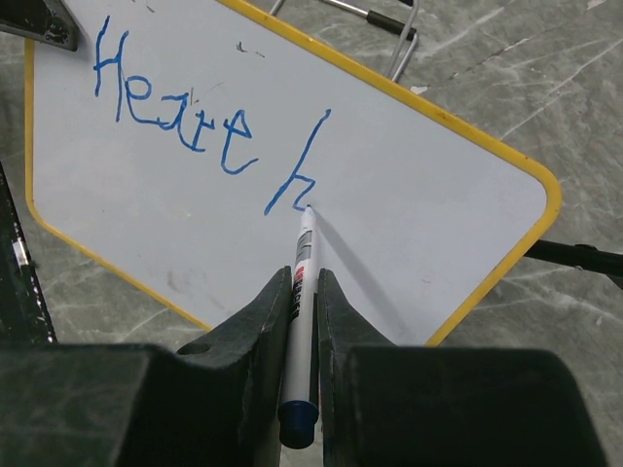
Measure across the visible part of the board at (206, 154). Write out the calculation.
Physical size ≈ 30.1 cm
Edge pixels: (28, 57), (477, 302)
Size in pixels = sqrt((477 - 28)^2 + (302 - 57)^2) = 511 px
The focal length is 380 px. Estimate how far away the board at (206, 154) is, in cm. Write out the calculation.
Distance from the camera = focal length * physical size / size in pixels = 380 * 30.1 / 511 = 22.4 cm
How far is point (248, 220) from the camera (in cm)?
23.1
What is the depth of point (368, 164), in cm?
19.5
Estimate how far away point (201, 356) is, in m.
0.07
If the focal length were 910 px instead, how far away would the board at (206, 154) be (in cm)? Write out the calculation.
Distance from the camera = focal length * physical size / size in pixels = 910 * 30.1 / 511 = 53.6 cm
